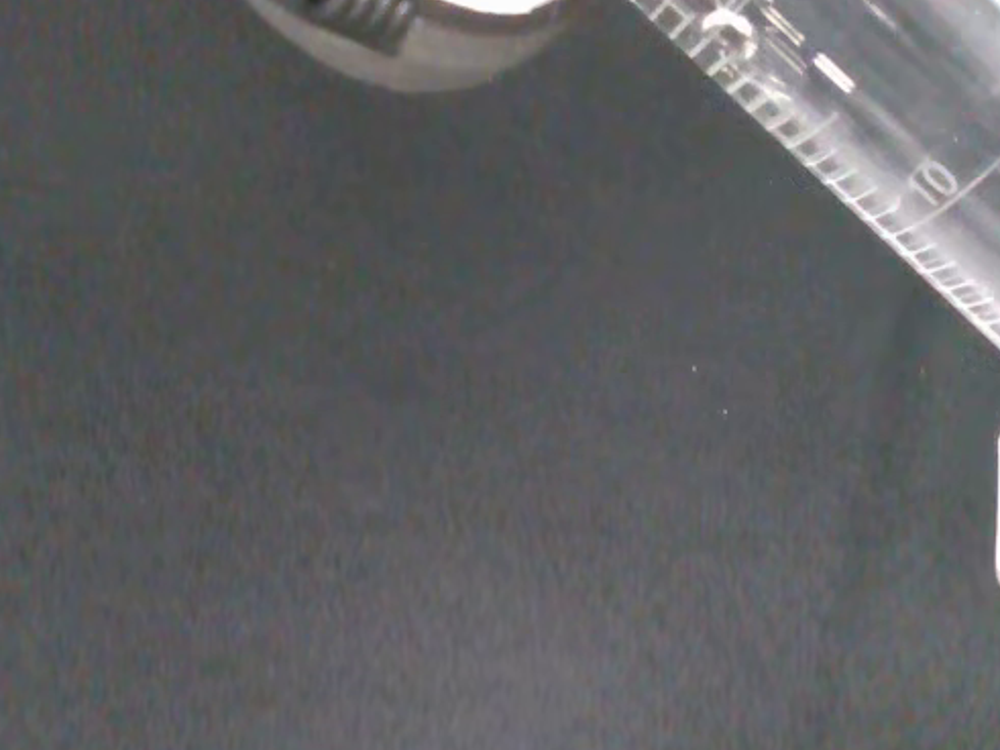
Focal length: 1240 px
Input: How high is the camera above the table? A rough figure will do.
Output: 29 centimeters
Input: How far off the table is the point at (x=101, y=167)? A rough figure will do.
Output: 0 centimeters
